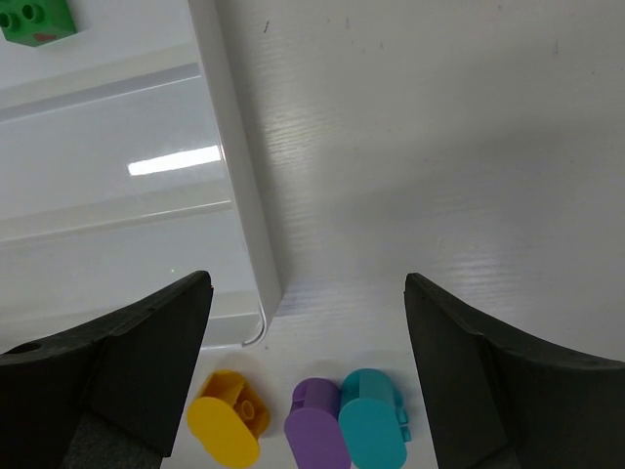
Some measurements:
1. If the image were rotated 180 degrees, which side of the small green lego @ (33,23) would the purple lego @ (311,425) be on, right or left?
left
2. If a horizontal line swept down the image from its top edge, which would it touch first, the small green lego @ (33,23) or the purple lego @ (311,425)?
the small green lego
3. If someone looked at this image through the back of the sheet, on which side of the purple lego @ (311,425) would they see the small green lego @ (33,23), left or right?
right
